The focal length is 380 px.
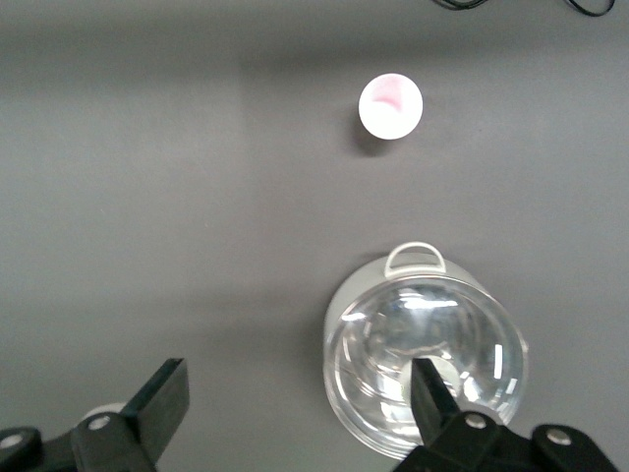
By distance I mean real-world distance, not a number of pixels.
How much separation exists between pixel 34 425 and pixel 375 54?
817 millimetres

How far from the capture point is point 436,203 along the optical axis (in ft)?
1.82

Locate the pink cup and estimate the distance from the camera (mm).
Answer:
(390, 106), 532 mm

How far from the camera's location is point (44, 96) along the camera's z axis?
0.56 m

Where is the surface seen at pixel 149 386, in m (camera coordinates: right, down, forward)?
(-0.057, 0.050, 0.127)

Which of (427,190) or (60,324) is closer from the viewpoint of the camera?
(427,190)

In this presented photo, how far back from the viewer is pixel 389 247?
56.9cm

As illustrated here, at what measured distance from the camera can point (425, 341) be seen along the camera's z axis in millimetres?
562

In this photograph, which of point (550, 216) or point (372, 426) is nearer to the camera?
point (372, 426)

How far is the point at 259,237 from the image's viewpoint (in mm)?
576

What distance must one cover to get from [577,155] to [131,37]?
65.9 centimetres

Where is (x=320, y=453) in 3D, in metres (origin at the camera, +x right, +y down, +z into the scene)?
(0.006, 0.360, 0.629)

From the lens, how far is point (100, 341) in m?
0.62

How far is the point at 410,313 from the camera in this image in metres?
0.56

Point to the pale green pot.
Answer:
(423, 354)

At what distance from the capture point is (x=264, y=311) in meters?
0.59

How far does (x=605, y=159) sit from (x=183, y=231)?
624 mm

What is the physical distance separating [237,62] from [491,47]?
0.36 meters
